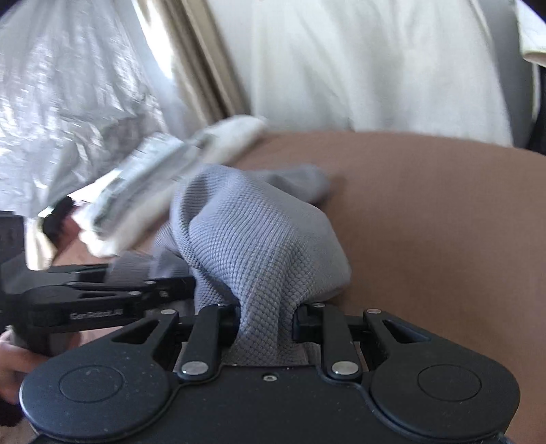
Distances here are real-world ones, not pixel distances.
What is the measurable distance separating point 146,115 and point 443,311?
1239mm

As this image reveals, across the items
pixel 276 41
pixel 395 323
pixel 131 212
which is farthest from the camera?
pixel 276 41

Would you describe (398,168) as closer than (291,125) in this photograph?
Yes

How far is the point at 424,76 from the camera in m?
0.495

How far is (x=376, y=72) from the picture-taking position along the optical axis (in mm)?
546

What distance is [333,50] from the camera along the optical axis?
0.557 meters

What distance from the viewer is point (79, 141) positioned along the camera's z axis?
727mm

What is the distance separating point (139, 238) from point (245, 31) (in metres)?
1.122

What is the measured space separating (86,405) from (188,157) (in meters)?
0.548

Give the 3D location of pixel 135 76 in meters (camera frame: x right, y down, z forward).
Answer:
(-0.604, -0.728, 0.874)

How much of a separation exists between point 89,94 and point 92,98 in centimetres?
2.5

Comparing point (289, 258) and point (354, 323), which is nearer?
point (354, 323)

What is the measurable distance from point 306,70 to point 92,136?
0.818 m

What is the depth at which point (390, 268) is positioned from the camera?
0.751ft

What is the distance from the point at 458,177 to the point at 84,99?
119.4cm

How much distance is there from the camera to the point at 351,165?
1.252 ft

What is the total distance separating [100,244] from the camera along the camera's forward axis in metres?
0.410

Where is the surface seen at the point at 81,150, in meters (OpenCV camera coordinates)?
(-0.716, -0.331, 0.744)

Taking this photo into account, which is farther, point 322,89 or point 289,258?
point 322,89

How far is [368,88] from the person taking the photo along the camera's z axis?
1.880 ft

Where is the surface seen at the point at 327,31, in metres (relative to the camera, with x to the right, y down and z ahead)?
(0.161, -0.576, 0.534)

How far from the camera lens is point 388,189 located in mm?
313

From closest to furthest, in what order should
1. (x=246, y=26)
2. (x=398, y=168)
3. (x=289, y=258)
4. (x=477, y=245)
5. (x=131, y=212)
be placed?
(x=289, y=258) → (x=477, y=245) → (x=398, y=168) → (x=131, y=212) → (x=246, y=26)
